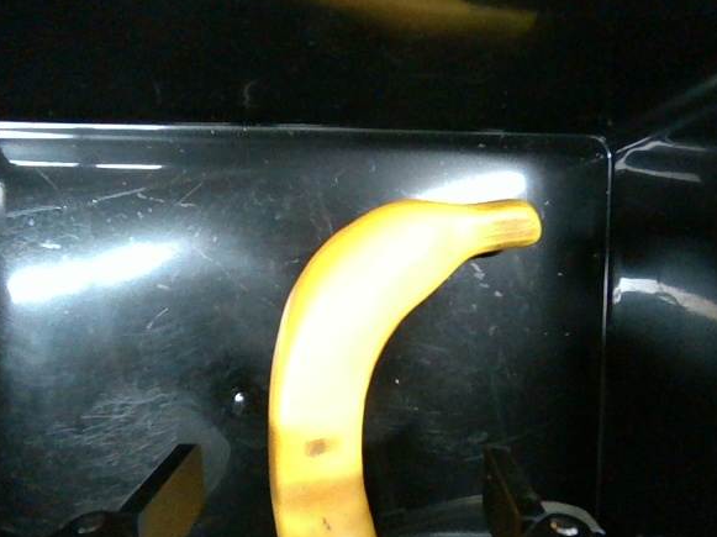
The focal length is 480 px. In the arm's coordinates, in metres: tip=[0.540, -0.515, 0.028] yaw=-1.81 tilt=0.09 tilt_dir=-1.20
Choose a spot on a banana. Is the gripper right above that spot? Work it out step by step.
Banana: at (389, 258)
Where the gripper would land: (342, 472)
Gap right in the image ~ 0.017 m
Gap up in the image ~ 0.073 m
Image right, in the arm's axes = (cos(yaw), sin(yaw)) = (cos(-1.81), sin(-1.81)) = (-0.237, -0.972)
Image up, in the arm's axes = (-sin(yaw), cos(yaw)) = (0.972, -0.237)
Move = gap right * image right + gap up * image up = 0.017 * (-0.237, -0.972) + 0.073 * (0.972, -0.237) = (0.067, -0.034) m
Target = tip + move = (0.540, -0.515) + (0.067, -0.034) = (0.607, -0.549) m
Distance to move = sqrt(0.067**2 + (-0.034)**2) = 0.075 m
Lined up (within 0.02 m)? 0.075 >= 0.02, so no
